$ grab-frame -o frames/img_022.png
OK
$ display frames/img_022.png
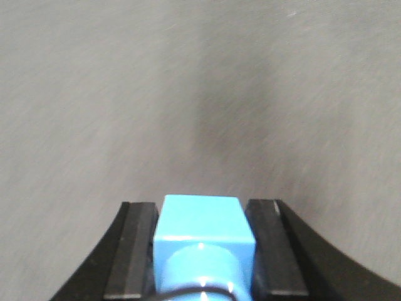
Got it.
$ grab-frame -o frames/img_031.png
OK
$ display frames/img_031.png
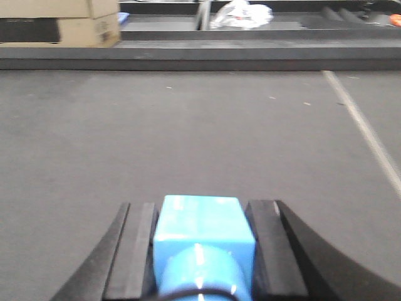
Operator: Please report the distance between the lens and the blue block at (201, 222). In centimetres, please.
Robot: Its depth is about 9.9 cm.
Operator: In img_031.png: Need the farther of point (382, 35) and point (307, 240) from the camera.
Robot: Point (382, 35), I'd say.
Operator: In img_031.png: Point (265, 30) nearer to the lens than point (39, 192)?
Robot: no
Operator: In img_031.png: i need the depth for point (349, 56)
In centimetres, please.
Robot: Depth: 93.3 cm.
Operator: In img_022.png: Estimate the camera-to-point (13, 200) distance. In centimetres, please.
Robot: Approximately 23.2 cm.
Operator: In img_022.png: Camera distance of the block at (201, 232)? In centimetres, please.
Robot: Depth: 8.8 cm.
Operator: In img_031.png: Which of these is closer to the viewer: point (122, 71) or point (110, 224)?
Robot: It's point (110, 224).
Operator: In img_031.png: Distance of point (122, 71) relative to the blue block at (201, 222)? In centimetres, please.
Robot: Around 98.5 cm.
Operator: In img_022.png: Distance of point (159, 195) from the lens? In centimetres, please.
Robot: Point (159, 195) sits about 22.9 cm away.
